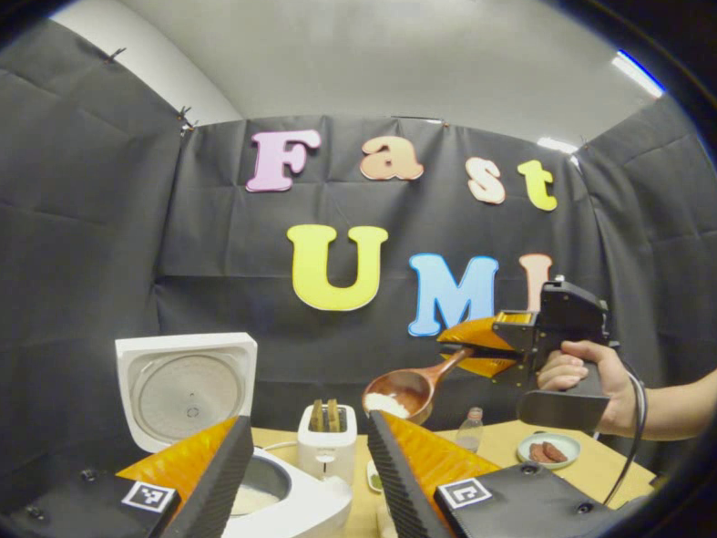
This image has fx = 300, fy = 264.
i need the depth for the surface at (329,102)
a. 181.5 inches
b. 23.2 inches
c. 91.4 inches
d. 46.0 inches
c
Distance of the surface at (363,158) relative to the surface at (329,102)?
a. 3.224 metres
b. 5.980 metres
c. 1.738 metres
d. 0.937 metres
c
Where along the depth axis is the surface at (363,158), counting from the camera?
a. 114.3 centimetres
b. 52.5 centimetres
a
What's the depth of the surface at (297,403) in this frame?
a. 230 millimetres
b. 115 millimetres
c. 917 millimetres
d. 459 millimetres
c
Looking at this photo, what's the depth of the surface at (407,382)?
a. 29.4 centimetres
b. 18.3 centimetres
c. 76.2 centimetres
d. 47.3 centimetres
a
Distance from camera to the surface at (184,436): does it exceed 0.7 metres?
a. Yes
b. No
b
